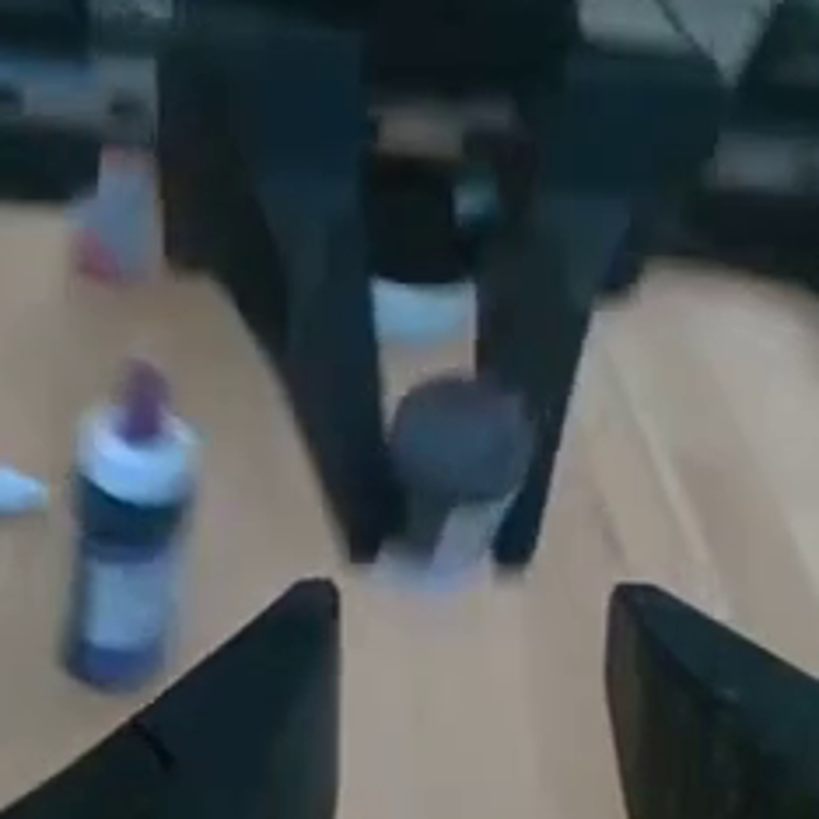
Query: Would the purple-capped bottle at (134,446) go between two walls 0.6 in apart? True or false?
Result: false
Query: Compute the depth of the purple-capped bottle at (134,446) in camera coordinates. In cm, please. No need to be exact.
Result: 32 cm
